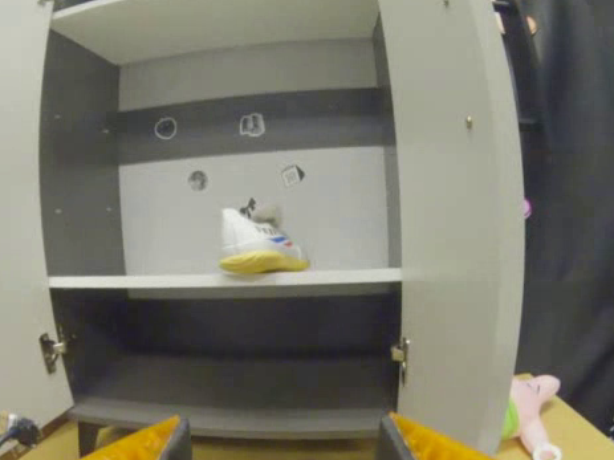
[INFO] depth to pixel x=188, y=131: 72.8 cm
[INFO] depth to pixel x=8, y=316: 39.6 cm
[INFO] depth to pixel x=215, y=170: 72.8 cm
[INFO] depth to pixel x=230, y=212: 48.2 cm
[INFO] depth to pixel x=379, y=188: 70.6 cm
[INFO] depth to pixel x=238, y=47: 71.5 cm
